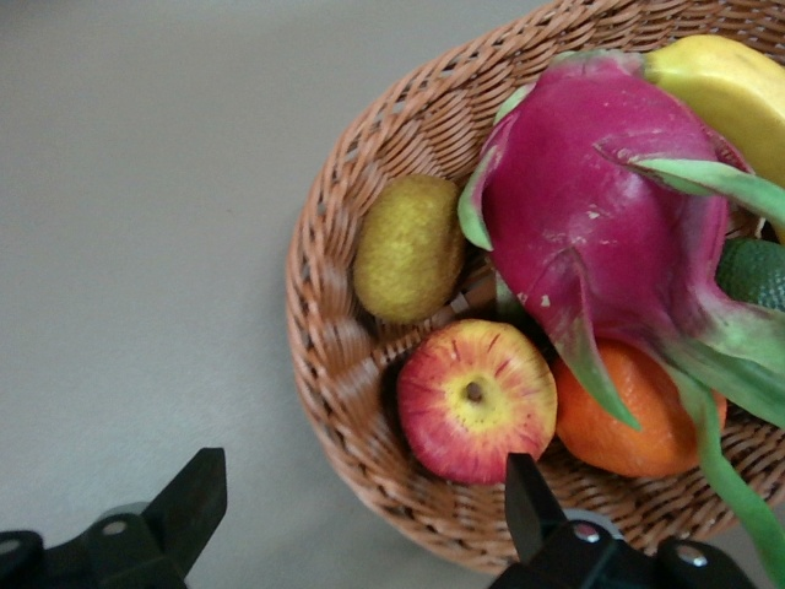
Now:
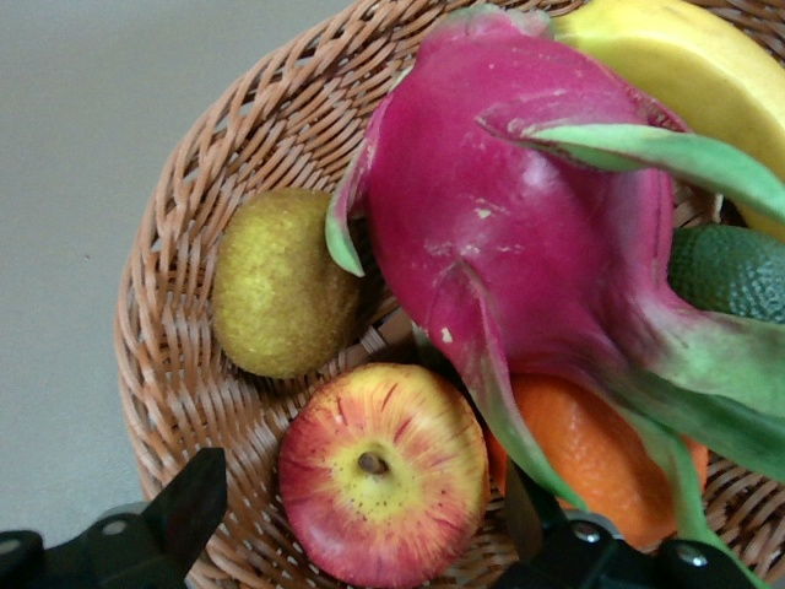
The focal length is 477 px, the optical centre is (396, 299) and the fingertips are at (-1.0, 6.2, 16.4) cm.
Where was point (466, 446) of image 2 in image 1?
[548, 384]
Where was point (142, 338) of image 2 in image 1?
[310, 279]
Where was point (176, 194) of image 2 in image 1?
[339, 171]
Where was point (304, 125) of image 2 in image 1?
[434, 125]
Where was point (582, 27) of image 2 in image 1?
[665, 65]
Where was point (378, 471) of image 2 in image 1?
[475, 399]
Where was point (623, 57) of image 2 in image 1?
[696, 92]
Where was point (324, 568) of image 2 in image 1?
[431, 463]
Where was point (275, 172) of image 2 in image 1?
[406, 159]
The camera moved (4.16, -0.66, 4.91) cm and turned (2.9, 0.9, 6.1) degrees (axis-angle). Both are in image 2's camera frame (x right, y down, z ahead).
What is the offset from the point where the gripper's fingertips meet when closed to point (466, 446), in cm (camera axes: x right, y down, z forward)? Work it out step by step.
Match in image 1: (548, 384)
Lens distortion: small
With the camera's turn undone = (548, 384) rotated by (-2.9, -0.9, -6.1) degrees = (551, 392)
Shift in x = 551 - 466 = 85 px
Pixels from centre = 551 - 396 = 155 px
Depth = (focal length * move right - pixels from centre * move ahead) / shift = (477 * 4.16 - 155 * 4.91) / 85 = (1984.32 - 761.05) / 85 = 1223.27 / 85 = 14.4 cm
Right of the camera = (x - centre x) * depth / focal length = (466 - 396) * 14.4 / 477 = 2.1 cm
Down from the camera = (y - centre y) * depth / focal length = (446 - 299) * 14.4 / 477 = 4.4 cm
From the fingertips = (right, down, depth) - fingertips = (2.1, 4.4, 14.4) - (-1.0, 6.2, 16.4) = (3.1, -1.8, -2.0) cm
If I closed now, would that point be between the fingertips? no
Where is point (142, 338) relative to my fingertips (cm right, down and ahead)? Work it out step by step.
Match in image 1: (310, 279)
Lens distortion: small
With the camera's turn undone = (310, 279) rotated by (-2.9, -0.9, -6.1) degrees = (302, 313)
Shift in x = 302 - 142 = 160 px
Pixels from centre = 302 - 396 = -94 px
Depth = (focal length * move right - pixels from centre * move ahead) / shift = (477 * 4.16 - (-94) * 4.91) / 160 = (1984.32 - (-461.54)) / 160 = 2445.86 / 160 = 15.3 cm
Right of the camera = (x - centre x) * depth / focal length = (142 - 396) * 15.3 / 477 = -8.1 cm
Down from the camera = (y - centre y) * depth / focal length = (338 - 299) * 15.3 / 477 = 1.3 cm
From the fingertips = (right, down, depth) - fingertips = (-8.1, 1.3, 15.3) - (-1.0, 6.2, 16.4) = (-7.1, -4.9, -1.1) cm
If I closed now, would that point be between the fingertips? no
